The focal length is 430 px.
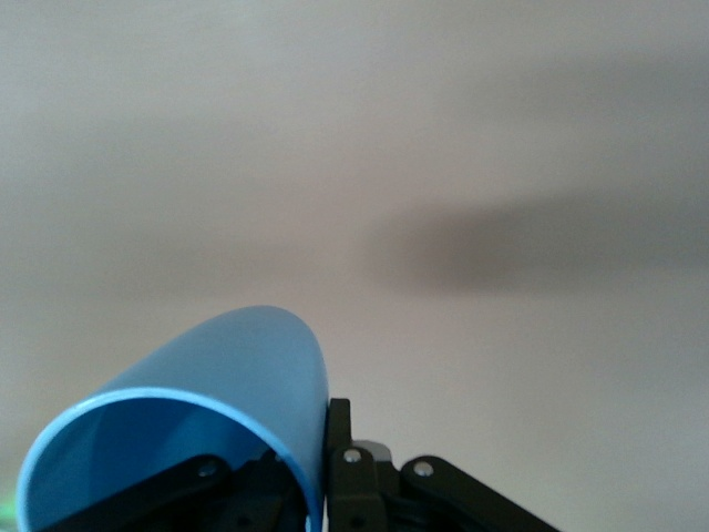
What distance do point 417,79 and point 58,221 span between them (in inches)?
14.35

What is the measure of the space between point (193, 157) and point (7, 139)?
0.598ft

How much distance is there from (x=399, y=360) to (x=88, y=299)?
339mm

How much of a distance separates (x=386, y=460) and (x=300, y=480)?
0.092ft

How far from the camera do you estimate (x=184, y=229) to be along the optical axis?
389mm

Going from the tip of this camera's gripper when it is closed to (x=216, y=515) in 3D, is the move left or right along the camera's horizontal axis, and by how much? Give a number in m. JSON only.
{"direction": "left", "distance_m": 0.020}

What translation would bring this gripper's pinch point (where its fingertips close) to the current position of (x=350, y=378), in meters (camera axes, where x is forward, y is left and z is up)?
(0.274, -0.004, -0.053)

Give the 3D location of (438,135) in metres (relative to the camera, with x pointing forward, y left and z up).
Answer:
(0.305, -0.058, 0.094)

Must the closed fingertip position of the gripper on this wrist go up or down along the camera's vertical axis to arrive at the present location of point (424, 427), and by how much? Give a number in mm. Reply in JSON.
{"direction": "down", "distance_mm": 108}

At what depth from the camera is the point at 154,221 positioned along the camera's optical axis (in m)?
0.391

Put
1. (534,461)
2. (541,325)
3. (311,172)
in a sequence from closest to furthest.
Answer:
(311,172)
(541,325)
(534,461)

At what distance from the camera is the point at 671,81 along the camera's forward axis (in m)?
0.261

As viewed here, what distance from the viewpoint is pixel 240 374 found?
115mm

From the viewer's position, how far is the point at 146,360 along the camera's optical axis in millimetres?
120

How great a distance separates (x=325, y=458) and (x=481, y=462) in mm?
394

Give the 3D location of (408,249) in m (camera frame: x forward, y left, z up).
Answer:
(0.354, -0.042, 0.015)

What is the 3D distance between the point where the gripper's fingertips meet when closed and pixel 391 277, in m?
0.216

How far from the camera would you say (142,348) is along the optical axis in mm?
480

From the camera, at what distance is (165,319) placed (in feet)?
1.474

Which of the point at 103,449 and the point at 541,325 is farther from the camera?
the point at 541,325

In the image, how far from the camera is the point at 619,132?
280mm

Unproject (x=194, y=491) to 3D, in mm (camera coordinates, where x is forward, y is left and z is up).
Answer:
(101, 39, -53)

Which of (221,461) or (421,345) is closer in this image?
(221,461)

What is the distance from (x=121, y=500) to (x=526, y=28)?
306 mm

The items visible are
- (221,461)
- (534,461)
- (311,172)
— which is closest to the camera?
(221,461)

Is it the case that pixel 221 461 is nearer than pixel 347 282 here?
Yes

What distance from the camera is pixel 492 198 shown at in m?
0.319
